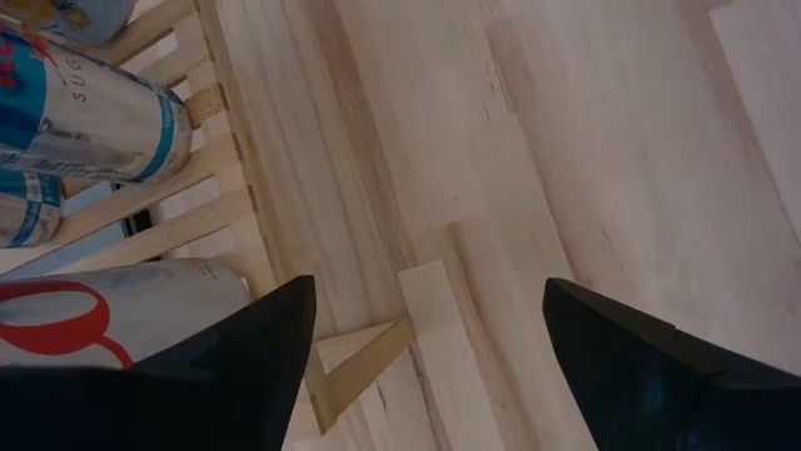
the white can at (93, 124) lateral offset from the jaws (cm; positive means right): -13.3
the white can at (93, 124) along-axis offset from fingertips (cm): 6.6
